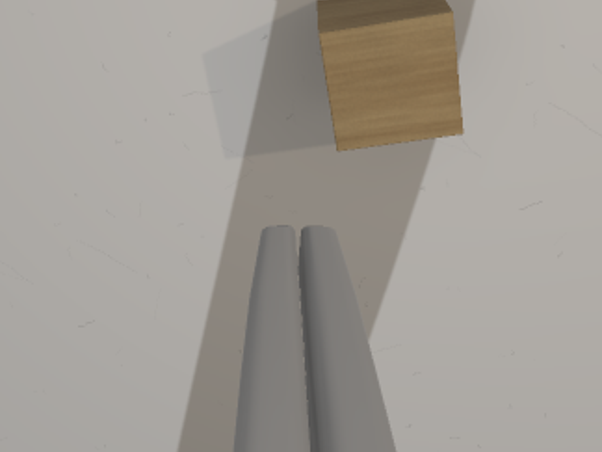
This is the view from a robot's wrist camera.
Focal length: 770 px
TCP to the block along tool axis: 82 mm.
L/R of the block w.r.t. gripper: Right.
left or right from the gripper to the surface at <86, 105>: Left.
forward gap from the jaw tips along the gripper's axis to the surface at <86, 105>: 115 mm.
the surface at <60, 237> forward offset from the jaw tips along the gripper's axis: 102 mm.
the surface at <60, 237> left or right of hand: Left.
